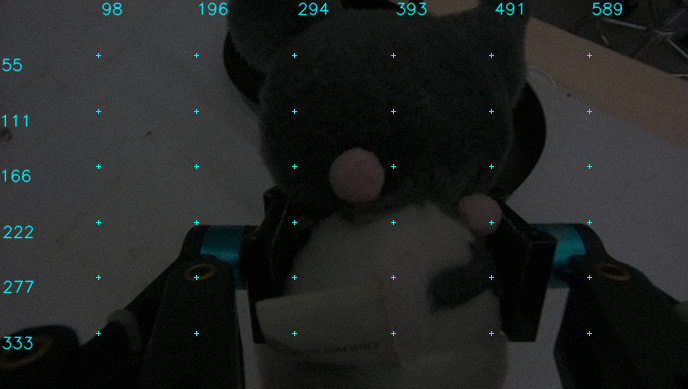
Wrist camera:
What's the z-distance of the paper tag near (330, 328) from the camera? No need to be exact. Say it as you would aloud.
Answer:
Six centimetres.
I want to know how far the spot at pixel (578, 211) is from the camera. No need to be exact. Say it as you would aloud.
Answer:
Twenty-seven centimetres.
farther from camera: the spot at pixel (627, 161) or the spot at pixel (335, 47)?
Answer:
The spot at pixel (627, 161).
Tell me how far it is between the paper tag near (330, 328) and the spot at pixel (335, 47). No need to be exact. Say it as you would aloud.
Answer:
Five centimetres.
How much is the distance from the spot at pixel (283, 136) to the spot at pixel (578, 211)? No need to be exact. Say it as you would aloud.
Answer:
Twenty-eight centimetres.
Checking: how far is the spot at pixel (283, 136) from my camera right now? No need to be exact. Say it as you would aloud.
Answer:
Seven centimetres.
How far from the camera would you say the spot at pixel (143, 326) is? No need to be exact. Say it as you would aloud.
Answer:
Seven centimetres.
